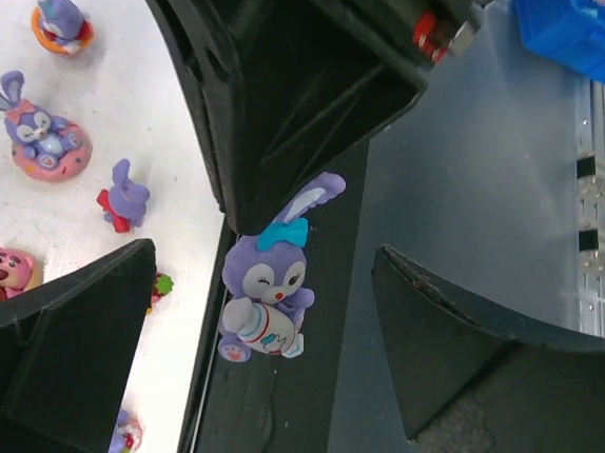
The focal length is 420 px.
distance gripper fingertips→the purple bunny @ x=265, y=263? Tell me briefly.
It measures 0.019 metres.
